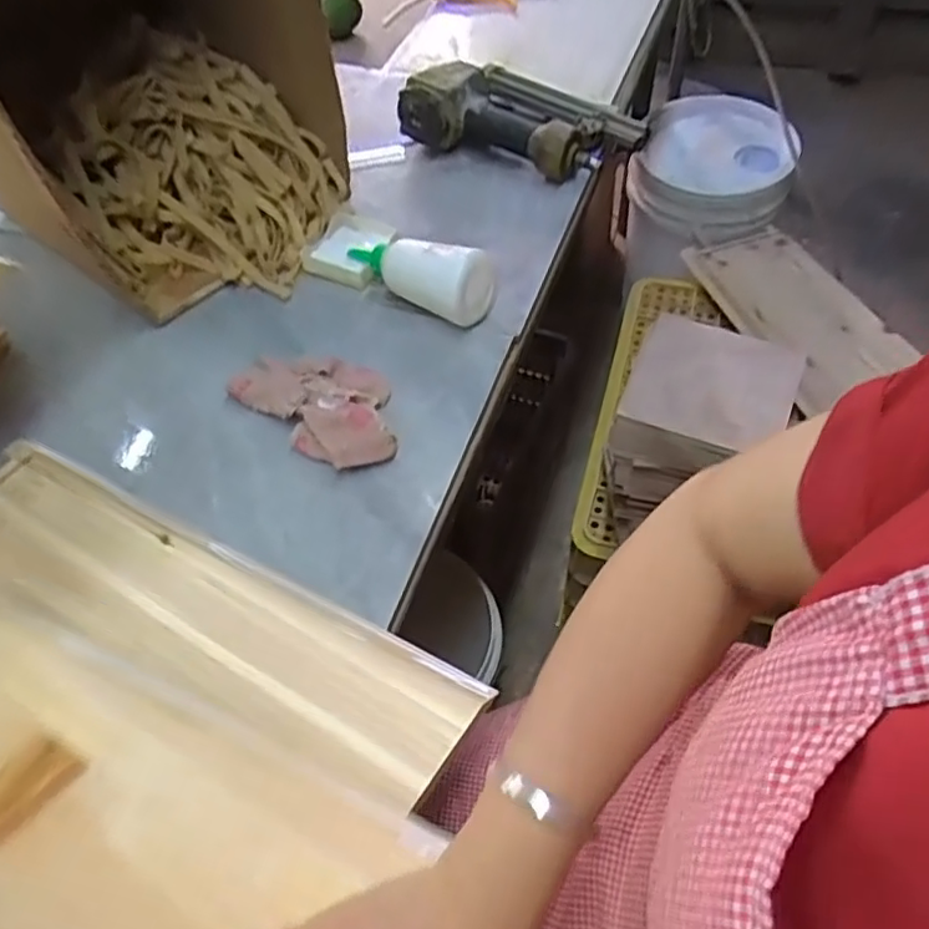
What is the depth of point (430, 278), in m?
0.637
